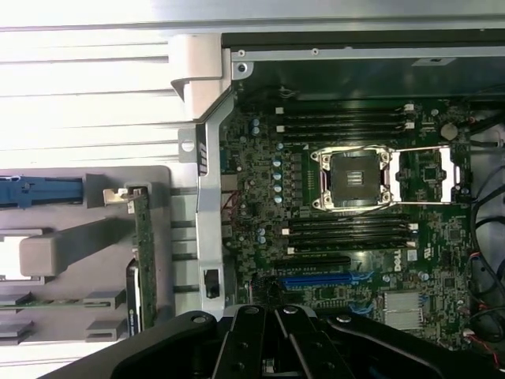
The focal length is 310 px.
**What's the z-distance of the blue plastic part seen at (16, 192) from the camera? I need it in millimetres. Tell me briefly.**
230 millimeters, roughly.

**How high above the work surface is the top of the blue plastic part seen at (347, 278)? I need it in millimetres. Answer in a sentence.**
It reaches 26 millimeters.

